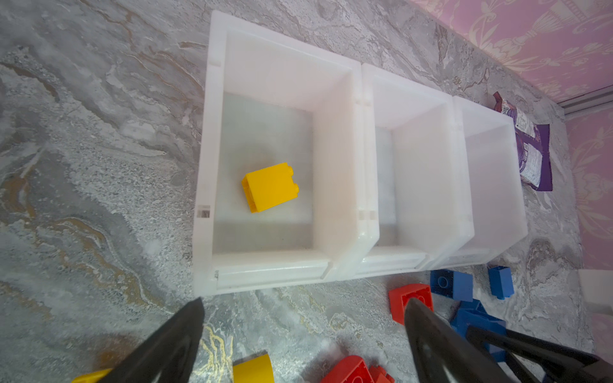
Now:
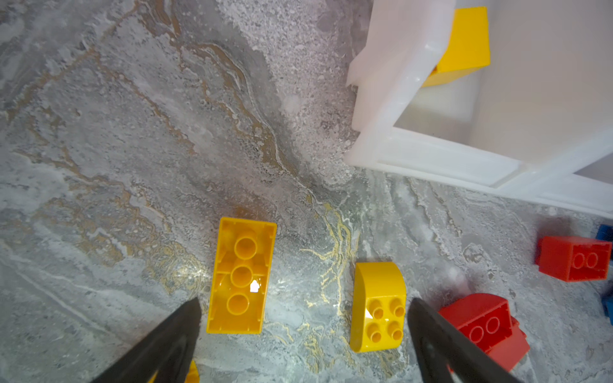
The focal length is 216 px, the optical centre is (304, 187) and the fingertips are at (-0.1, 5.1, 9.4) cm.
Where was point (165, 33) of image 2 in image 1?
[19, 219]
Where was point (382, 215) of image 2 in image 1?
[251, 315]
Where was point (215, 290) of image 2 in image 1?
out of view
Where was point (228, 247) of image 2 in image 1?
out of view
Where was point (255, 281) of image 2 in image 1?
out of view
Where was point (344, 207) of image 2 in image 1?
[215, 320]
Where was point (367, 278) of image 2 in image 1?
[239, 381]
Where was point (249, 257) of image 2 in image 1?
out of view
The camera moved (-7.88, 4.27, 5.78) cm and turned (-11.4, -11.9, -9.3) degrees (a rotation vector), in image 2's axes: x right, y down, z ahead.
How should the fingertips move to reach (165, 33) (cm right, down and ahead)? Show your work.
Same point in image 1: (19, 219)
Lens distortion: small, but non-square pixels can throw off triangulation
Depth by eye ≈ 12.6 cm
Right of the camera ≈ -8.1 cm
Down from the camera ≈ -8.5 cm
Offset = (right, down, depth) - fingertips = (-8.1, -8.5, 12.6) - (-0.1, 5.1, 9.4) = (-8.0, -13.6, 3.2) cm
Between the fingers? no
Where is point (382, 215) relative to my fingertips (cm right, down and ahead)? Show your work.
Same point in image 1: (251, 315)
Lens distortion: small
Without the rotation = (251, 315) rotated by (11.4, 11.9, 9.3) degrees = (285, 254)
Shift in x = 285 - 382 = -97 px
Pixels from centre = 285 - 304 = -19 px
Depth = (focal length · move right - pixels from centre · move ahead) / shift = (216 · (-7.88) - (-19) · 5.78) / (-97) = (-1702.08 - (-109.82)) / (-97) = -1592.26 / (-97) = 16.4 cm
Right of the camera = (x - centre x) · depth / focal length = (382 - 304) · 16.4 / 216 = 5.9 cm
Down from the camera = (y - centre y) · depth / focal length = (215 - 187) · 16.4 / 216 = 2.1 cm
Offset = (right, down, depth) - fingertips = (5.9, 2.1, 16.4) - (-0.1, 5.1, 9.4) = (6.0, -3.0, 7.0) cm
Between the fingers? no
